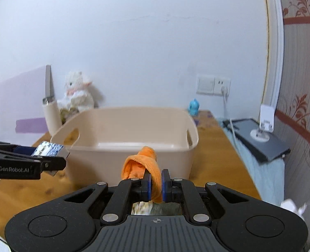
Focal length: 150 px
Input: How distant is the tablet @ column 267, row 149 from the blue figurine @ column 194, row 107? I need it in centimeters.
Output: 36.9 cm
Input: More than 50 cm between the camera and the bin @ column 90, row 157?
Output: no
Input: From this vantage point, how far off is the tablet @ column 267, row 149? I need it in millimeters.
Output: 489 mm
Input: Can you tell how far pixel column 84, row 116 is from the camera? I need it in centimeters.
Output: 40.3 cm
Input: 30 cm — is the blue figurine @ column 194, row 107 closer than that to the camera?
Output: no
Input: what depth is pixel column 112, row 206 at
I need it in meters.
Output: 0.063 m
